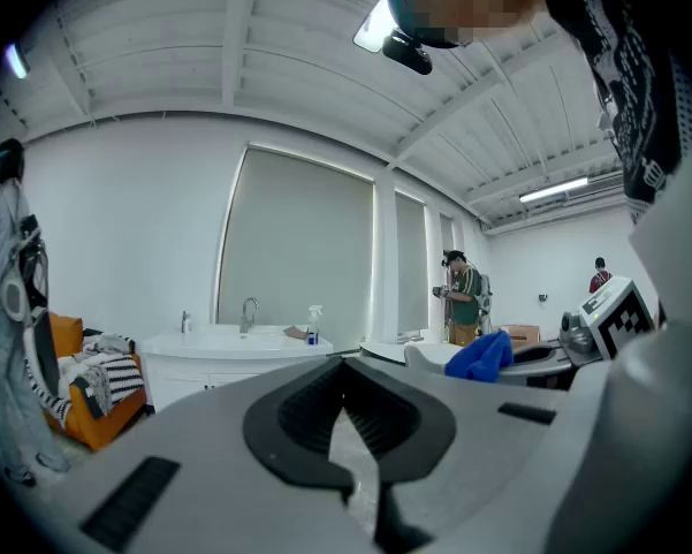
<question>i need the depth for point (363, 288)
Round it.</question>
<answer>193 centimetres</answer>
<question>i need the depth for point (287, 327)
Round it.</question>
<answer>128 centimetres</answer>
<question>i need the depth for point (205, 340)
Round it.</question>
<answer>80 centimetres</answer>
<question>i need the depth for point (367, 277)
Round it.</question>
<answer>197 centimetres</answer>
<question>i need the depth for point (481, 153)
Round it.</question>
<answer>166 centimetres</answer>
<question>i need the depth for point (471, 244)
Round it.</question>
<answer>294 centimetres</answer>
